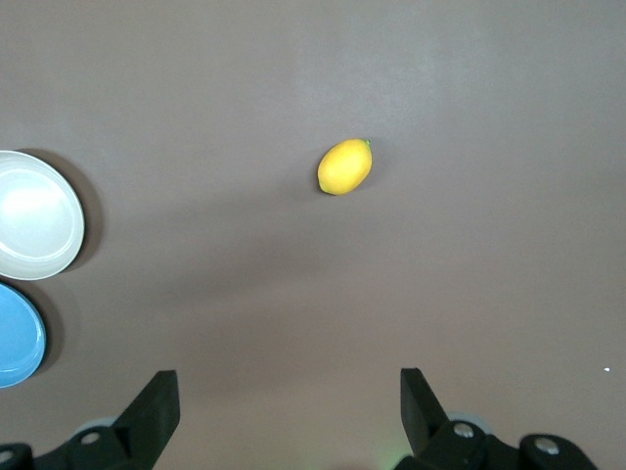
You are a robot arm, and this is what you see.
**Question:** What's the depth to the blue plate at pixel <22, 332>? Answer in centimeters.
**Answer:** 61.7 cm

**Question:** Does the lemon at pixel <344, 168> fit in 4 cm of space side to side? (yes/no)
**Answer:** No

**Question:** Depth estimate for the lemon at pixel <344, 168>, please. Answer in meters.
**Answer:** 0.508 m

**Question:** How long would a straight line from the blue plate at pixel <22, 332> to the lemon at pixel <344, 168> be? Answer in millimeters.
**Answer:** 587 mm

